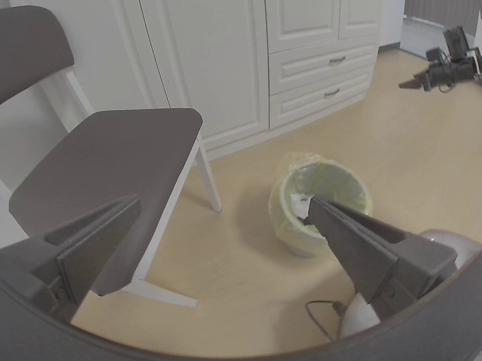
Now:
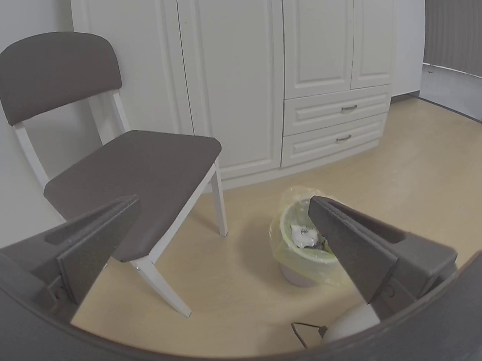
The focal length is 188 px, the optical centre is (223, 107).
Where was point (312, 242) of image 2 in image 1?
hidden
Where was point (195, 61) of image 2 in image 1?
[158, 17]
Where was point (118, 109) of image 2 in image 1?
[75, 90]
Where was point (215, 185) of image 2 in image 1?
[201, 159]
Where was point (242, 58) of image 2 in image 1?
[215, 9]
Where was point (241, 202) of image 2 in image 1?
[231, 172]
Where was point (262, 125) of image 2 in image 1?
[245, 85]
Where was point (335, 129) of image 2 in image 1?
[323, 84]
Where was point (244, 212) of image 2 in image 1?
[236, 181]
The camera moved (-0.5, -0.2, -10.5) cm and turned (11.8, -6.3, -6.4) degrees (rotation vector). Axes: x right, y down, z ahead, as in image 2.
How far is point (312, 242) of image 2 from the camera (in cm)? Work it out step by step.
Match in image 1: hidden, so can't triangulate
Depth ≈ 48.0 cm
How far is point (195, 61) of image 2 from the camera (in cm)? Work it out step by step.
Match in image 1: (158, 17)
Lens distortion: too large to triangulate
Depth ≈ 67.0 cm
